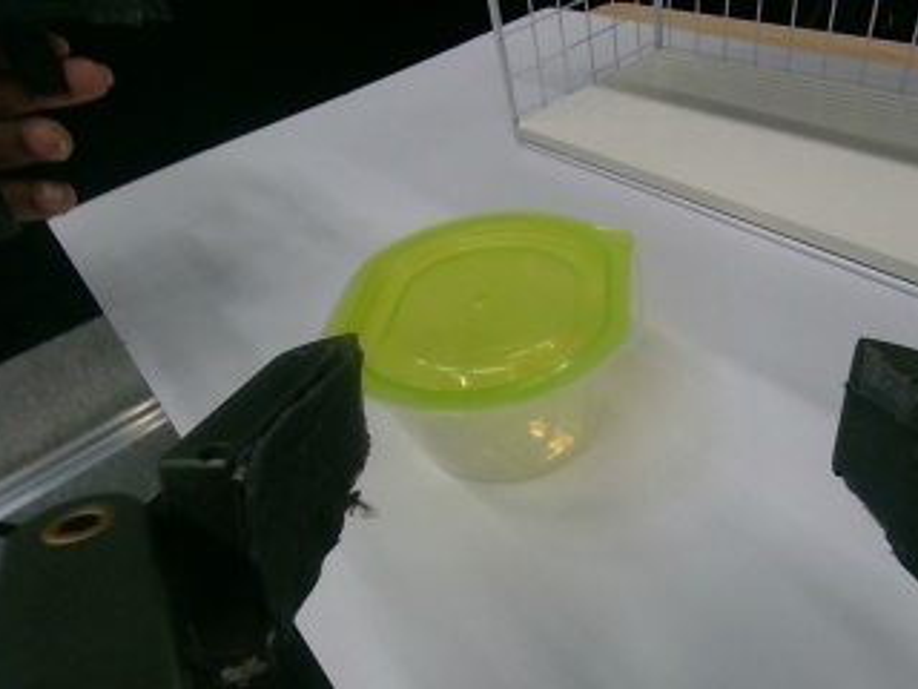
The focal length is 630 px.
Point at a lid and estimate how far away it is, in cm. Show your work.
Position in the image: (486, 308)
Endpoints: (337, 310), (629, 310)
Span in the image = 629 - 337 = 292 px
Actual span: about 10.3 cm
Depth = focal length * actual span / span in the image = 630 * 10.3 / 292 = 22.2 cm
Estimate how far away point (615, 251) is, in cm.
22.6
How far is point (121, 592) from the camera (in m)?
0.052
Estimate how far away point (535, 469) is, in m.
0.231
